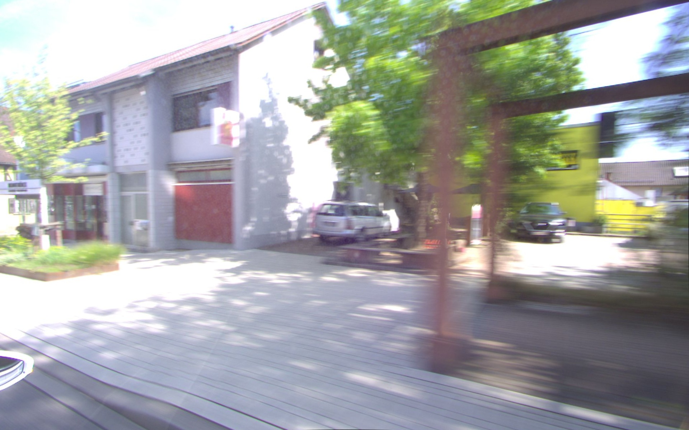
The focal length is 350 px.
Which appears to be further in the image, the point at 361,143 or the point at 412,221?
the point at 412,221

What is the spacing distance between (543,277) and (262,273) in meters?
6.10

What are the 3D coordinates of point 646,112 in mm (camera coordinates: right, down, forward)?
(3983, -1392, 4659)

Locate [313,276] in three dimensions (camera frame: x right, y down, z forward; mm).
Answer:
(-667, 1113, 7387)

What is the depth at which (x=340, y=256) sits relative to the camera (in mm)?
8596

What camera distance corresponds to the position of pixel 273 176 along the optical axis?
42.6 ft

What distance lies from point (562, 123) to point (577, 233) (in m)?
15.3

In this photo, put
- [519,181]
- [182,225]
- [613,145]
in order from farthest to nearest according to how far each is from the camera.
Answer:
[519,181], [182,225], [613,145]

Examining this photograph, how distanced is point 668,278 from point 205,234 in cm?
1190

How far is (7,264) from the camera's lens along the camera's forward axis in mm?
9153

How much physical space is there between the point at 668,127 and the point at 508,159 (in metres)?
1.76

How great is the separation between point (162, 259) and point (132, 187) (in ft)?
16.9

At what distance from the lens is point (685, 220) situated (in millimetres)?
4053

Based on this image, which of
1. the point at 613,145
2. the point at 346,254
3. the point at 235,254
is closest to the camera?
the point at 613,145

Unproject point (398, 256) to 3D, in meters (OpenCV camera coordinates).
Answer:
(0.52, 0.33, 3.41)

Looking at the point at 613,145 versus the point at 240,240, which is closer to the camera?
the point at 613,145

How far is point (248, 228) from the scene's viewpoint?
39.3ft

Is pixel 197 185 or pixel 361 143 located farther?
pixel 197 185

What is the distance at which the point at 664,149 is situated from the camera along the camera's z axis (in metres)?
4.17

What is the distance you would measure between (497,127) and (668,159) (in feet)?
6.50

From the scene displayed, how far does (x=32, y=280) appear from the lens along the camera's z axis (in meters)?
7.76

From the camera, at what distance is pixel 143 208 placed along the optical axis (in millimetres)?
12789

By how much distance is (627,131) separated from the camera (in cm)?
451
